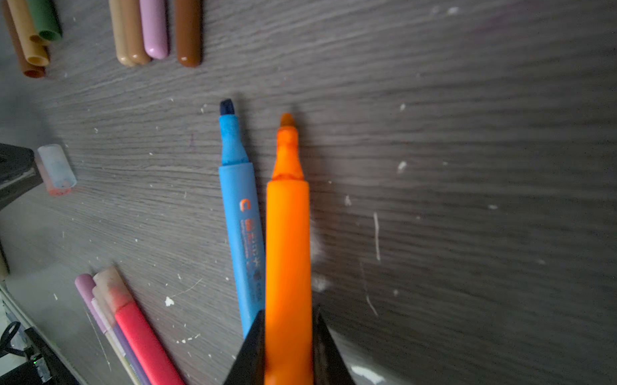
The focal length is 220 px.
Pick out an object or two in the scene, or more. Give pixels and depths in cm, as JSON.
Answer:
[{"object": "uncapped blue pen", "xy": [242, 215], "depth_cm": 9.4}, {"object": "uncapped orange pen", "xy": [288, 215], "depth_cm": 7.3}]

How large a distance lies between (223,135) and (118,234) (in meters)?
0.147

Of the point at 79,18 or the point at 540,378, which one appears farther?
the point at 79,18

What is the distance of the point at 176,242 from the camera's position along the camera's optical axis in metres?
0.135

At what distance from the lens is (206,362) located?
0.144m

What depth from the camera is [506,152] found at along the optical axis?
0.066 metres

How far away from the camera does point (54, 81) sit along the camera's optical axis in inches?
6.69

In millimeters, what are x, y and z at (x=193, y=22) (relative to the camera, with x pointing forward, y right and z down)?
(95, -51, -70)

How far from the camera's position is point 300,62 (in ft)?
0.275

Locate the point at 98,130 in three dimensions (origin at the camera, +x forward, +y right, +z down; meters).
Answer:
(0.152, -0.154, -0.043)

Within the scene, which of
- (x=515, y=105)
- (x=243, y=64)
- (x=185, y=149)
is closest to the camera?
(x=515, y=105)

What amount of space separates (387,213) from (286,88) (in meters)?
0.059

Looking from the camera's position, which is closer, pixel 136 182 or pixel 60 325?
pixel 136 182

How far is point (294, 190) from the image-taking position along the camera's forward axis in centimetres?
7.4

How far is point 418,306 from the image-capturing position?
0.083 m

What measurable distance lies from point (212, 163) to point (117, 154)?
9.2cm

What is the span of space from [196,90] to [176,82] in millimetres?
16

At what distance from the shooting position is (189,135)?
114mm
